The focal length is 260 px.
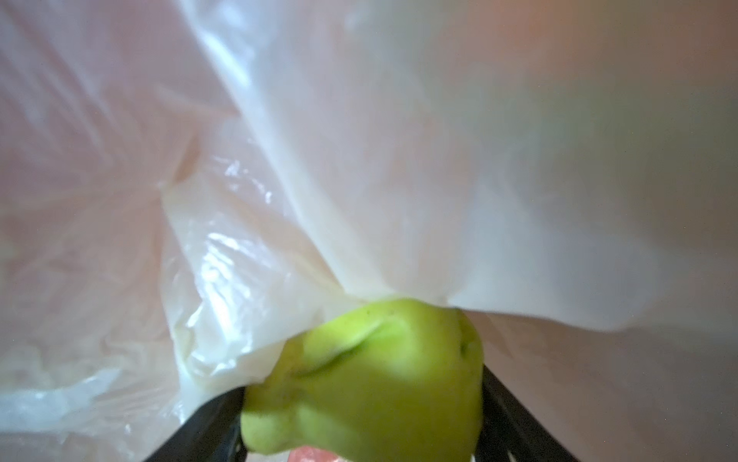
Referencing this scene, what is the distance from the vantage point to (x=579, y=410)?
12.2 centimetres

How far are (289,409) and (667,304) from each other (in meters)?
0.17

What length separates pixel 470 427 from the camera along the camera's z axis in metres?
0.07

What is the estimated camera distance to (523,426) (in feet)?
0.21

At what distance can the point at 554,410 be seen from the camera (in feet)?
0.41

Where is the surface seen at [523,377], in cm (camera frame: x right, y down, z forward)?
(8.5, 7.5, 13.4)

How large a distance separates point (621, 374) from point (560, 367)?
23 millimetres

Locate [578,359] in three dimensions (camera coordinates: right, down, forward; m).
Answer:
(0.107, 0.062, 0.127)

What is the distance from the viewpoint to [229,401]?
74mm

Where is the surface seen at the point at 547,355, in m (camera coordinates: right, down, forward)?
(0.096, 0.064, 0.133)

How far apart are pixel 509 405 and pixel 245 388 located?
3.03 inches

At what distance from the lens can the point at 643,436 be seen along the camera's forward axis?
0.364ft

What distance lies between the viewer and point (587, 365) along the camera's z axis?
0.411ft

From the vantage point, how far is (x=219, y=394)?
75mm

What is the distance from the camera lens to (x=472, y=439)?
0.07m
